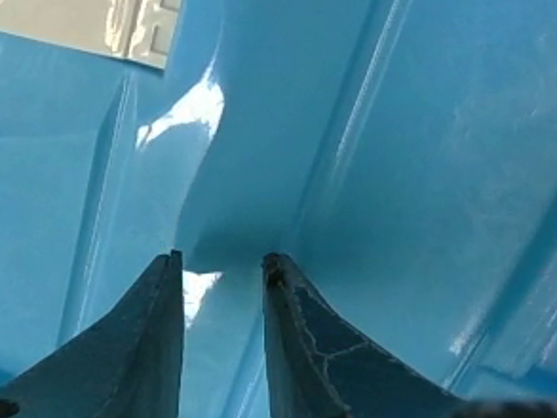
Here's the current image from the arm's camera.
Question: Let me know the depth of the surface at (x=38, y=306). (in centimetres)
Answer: From the lens, the surface at (x=38, y=306) is about 16.7 cm away.

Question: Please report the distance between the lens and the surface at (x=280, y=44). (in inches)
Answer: The range from the camera to the surface at (x=280, y=44) is 5.1 in.

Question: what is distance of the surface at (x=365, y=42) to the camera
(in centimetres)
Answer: Measured from the camera, the surface at (x=365, y=42) is 12.6 cm away.

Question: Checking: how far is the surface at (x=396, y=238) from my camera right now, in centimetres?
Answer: The surface at (x=396, y=238) sits 14.0 cm from the camera.

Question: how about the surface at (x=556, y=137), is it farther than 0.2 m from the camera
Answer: no

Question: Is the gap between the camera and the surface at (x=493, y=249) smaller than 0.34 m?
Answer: yes

